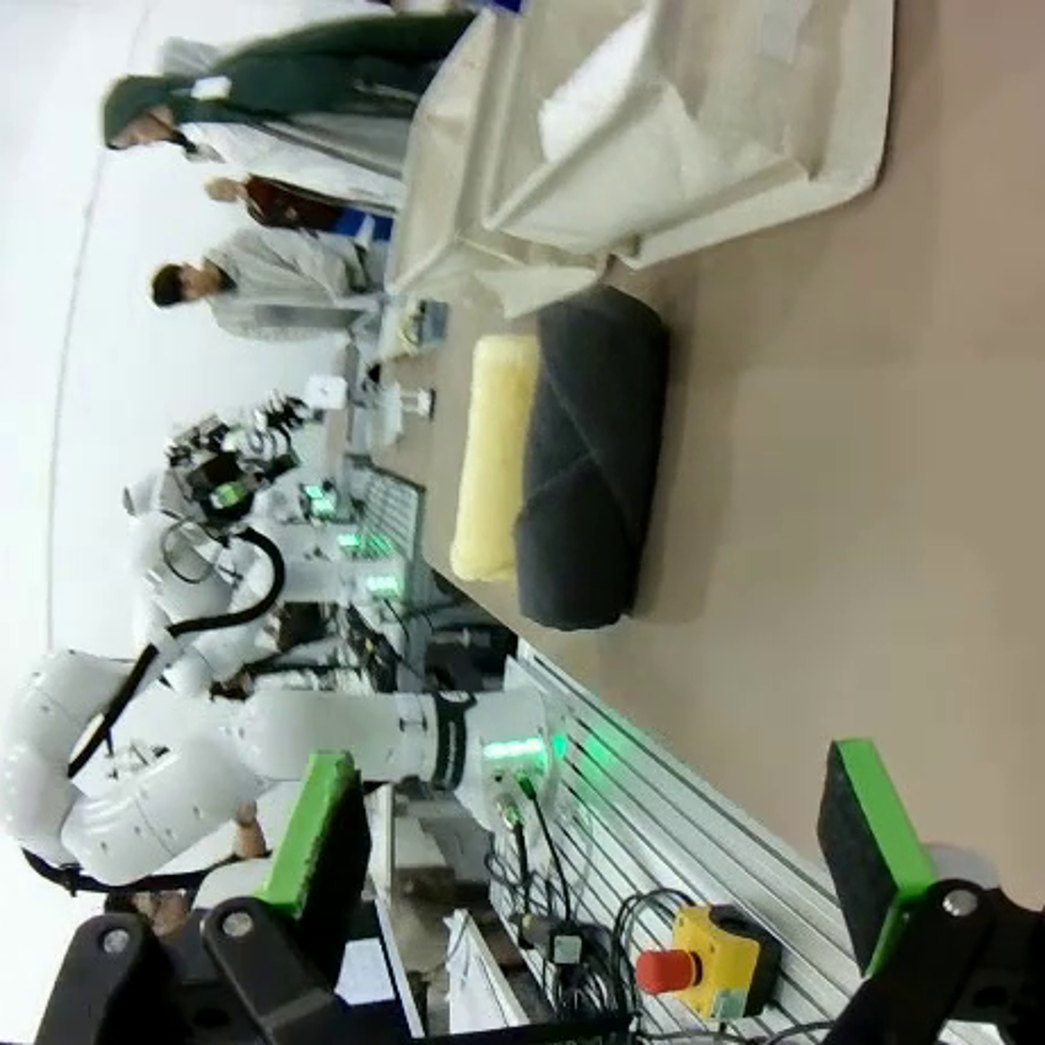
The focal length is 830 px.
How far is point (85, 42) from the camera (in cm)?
388.1
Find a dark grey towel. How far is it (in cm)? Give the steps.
Pixel: (591, 453)
Endpoints: (573, 627), (610, 286)
Apparent size = sqrt((610 - 573)^2 + (627 - 286)^2) = 343 px
Physical size ≈ 21.7 cm
Distance from the camera = focal length * physical size / apparent size = 830 * 21.7 / 343 = 52.5 cm
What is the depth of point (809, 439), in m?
0.395
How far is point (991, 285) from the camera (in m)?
0.291
